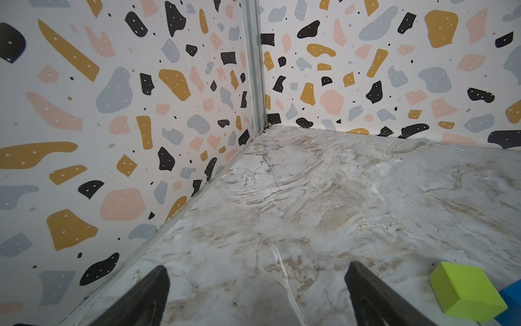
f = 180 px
Query: For alignment with the green cube, is a rightward move of the end effector required?
a. No b. Yes
Result: b.
Query: Please estimate how far the green cube lies ahead of the gripper tips along its pointing axis.
a. 2.5cm b. 1.4cm
Result: a.
Query: In the robot's wrist image, does the tool tip move up or down to aim at the green cube?
a. down b. up
Result: a.
